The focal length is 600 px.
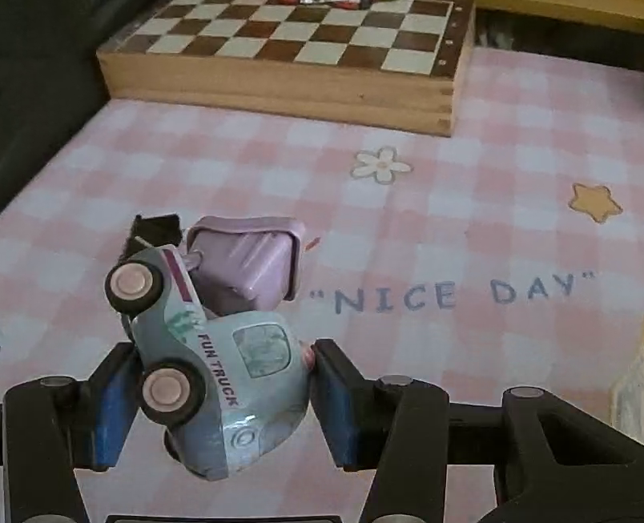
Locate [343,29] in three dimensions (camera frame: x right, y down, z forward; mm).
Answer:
(19, -170, 420)

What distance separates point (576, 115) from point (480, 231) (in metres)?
0.15

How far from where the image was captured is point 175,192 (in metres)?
0.38

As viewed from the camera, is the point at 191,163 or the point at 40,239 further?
the point at 191,163

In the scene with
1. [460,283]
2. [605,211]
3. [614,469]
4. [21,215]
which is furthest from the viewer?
[21,215]

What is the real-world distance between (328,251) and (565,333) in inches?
5.38

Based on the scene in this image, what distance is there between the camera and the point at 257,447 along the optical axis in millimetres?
122

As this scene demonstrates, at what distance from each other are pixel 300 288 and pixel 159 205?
0.385ft

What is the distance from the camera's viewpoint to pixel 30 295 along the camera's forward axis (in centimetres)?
32.4

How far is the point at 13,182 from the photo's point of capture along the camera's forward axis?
400 millimetres

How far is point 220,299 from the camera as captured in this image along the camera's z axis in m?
0.13

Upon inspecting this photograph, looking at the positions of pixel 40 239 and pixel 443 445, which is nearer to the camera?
pixel 443 445

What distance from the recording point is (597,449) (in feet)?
0.25

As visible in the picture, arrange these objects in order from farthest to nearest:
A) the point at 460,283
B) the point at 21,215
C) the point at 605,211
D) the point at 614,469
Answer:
the point at 21,215 → the point at 605,211 → the point at 460,283 → the point at 614,469

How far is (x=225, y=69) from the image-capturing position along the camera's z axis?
1.357 ft

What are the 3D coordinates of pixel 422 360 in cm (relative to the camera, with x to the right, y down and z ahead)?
(4.8, 4.7, 28.0)

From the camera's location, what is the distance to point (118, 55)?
43.4 cm

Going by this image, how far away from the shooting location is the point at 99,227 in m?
0.36

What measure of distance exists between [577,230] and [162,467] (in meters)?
0.26

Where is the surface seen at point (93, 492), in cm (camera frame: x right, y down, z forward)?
(-9.8, 10.5, 23.9)

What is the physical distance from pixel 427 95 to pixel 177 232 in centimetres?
18.7

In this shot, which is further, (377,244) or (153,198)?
(153,198)

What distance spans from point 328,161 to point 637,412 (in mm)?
250
